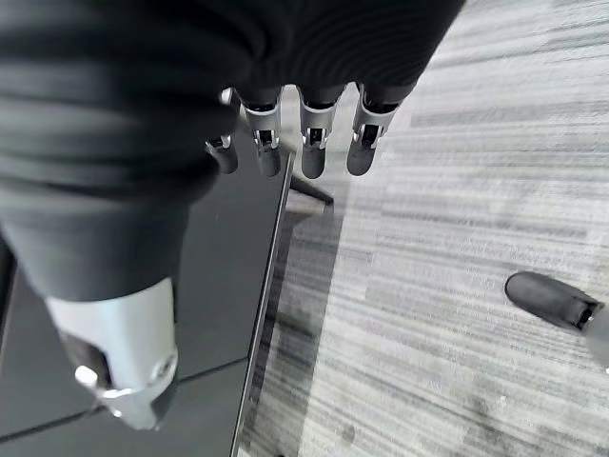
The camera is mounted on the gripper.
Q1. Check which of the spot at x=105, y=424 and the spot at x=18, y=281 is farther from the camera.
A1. the spot at x=105, y=424

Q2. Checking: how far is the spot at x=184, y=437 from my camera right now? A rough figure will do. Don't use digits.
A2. forty-two centimetres

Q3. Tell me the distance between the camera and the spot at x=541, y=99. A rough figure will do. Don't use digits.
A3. fifty-three centimetres

